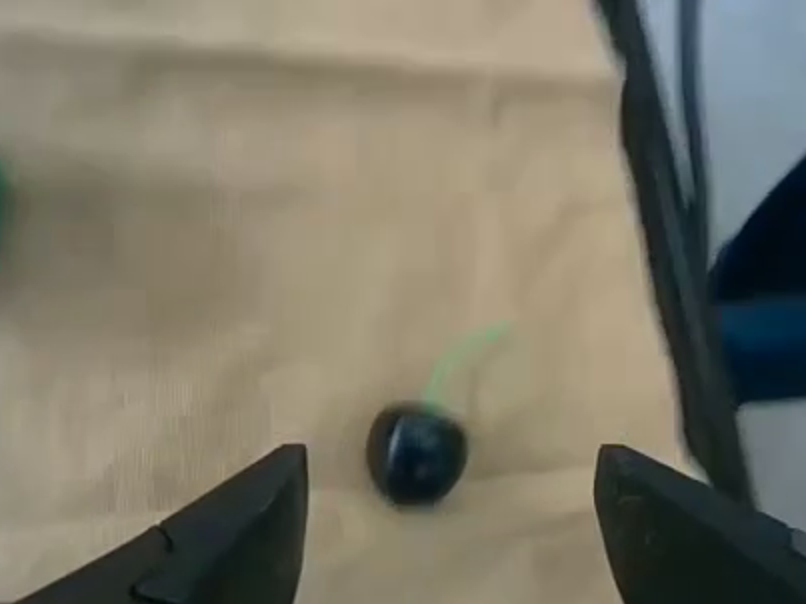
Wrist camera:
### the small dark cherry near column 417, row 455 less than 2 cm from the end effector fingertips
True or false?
false

